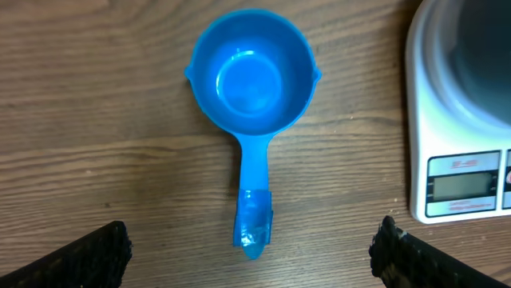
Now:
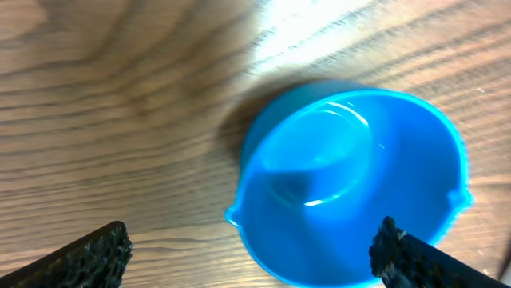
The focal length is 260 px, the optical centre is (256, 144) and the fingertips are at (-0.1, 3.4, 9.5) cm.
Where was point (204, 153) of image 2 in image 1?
[180, 81]
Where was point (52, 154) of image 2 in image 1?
[88, 77]
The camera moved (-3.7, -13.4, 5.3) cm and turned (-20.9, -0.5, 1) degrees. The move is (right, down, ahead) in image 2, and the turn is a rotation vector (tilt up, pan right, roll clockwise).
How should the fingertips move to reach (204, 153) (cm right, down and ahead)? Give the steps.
Match in image 1: (180, 81)
Lens distortion: small
Without the rotation = (180, 81) rotated by (20.9, 0.5, -1) degrees = (167, -33)
Shift in y = -33 - 153 = -186 px
Pixels from centre = -33 - 144 = -177 px
Depth = (focal length * move down - pixels from centre * move ahead) / shift = (260 * (-13.4) - (-177) * 5.3) / (-186) = (-3484 - (-938.1)) / (-186) = -2545.9 / (-186) = 13.7 cm
Right of the camera = (x - centre x) * depth / focal length = (204 - 256) * 13.7 / 260 = -2.7 cm
Down from the camera = (y - centre y) * depth / focal length = (153 - 144) * 13.7 / 260 = 0.5 cm
From the fingertips = (right, down, depth) - fingertips = (-2.7, 0.5, 13.7) - (-0.1, 3.4, 9.5) = (-2.6, -2.9, 4.2) cm
Is that point where the fingertips would close? no
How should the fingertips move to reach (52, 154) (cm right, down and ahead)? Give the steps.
Match in image 1: (88, 77)
Lens distortion: small
Without the rotation = (88, 77) rotated by (20.9, 0.5, -1) degrees = (59, -36)
Shift in y = -36 - 154 = -190 px
Pixels from centre = -36 - 144 = -180 px
Depth = (focal length * move down - pixels from centre * move ahead) / shift = (260 * (-13.4) - (-180) * 5.3) / (-190) = (-3484 - (-954)) / (-190) = -2530 / (-190) = 13.3 cm
Right of the camera: about -10.6 cm
Down from the camera: about 0.5 cm
From the fingertips = (right, down, depth) - fingertips = (-10.6, 0.5, 13.3) - (-0.1, 3.4, 9.5) = (-10.5, -2.9, 3.8) cm
Is that point where the fingertips would close? no
